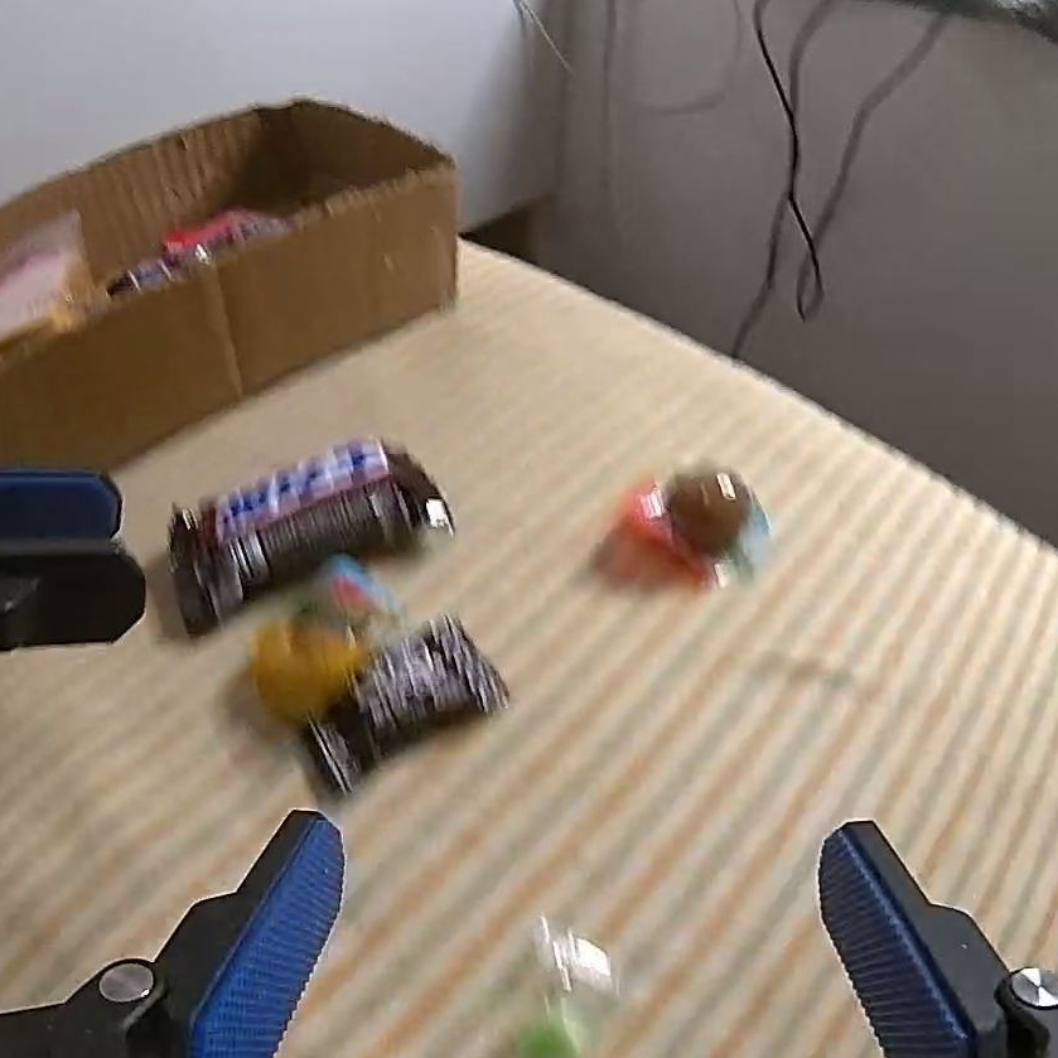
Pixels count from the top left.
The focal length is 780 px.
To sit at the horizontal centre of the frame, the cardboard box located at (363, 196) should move right.
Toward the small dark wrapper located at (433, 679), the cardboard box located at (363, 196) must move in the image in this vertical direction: down.
